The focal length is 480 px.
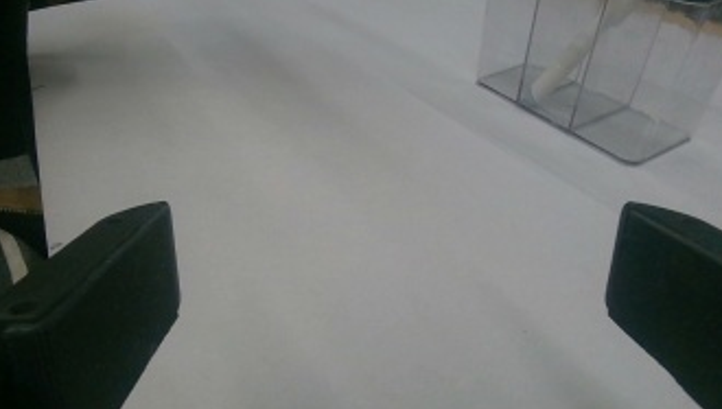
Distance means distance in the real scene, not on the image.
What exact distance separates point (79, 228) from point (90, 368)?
0.187m

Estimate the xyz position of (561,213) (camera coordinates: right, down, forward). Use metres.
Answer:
(0.096, 0.004, 0.233)

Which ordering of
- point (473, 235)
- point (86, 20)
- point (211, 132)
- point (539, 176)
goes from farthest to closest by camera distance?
1. point (86, 20)
2. point (211, 132)
3. point (539, 176)
4. point (473, 235)

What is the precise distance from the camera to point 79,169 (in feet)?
0.841

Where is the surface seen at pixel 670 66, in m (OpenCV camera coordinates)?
(0.147, -0.066, 0.229)

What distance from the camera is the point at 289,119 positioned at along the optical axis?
30.1 cm

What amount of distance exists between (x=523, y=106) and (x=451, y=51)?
0.106 meters

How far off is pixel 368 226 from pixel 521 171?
3.69 inches

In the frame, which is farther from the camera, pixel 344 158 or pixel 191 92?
pixel 191 92

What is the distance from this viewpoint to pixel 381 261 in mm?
208

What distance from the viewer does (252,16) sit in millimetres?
453

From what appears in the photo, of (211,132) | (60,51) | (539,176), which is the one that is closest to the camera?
(539,176)

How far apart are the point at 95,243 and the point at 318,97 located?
0.264 meters

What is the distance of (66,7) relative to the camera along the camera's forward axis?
1.540 ft

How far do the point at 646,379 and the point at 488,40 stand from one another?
0.726ft

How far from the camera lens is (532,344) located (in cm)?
17.7

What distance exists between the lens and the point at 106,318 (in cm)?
6.5

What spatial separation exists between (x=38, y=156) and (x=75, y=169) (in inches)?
1.24

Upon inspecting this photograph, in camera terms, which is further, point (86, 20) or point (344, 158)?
point (86, 20)

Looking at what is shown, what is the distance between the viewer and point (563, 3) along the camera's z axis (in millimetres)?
256

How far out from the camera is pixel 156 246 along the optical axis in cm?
8.0

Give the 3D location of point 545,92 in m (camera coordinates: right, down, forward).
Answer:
(0.111, -0.067, 0.289)
